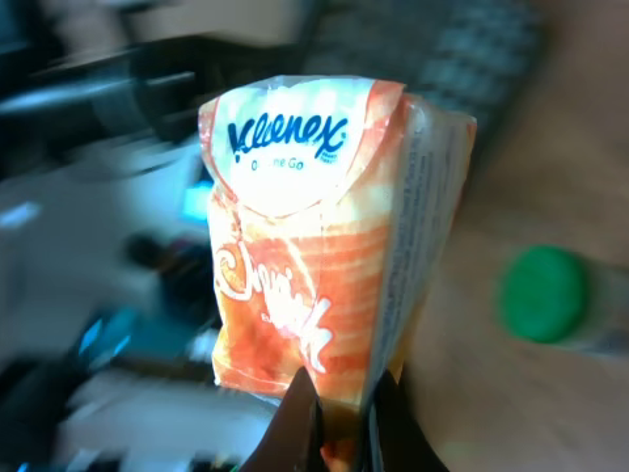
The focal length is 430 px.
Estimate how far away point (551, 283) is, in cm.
26.7
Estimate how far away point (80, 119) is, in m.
0.302
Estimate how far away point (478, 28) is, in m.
0.429
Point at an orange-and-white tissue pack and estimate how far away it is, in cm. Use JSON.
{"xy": [337, 156], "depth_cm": 7.5}
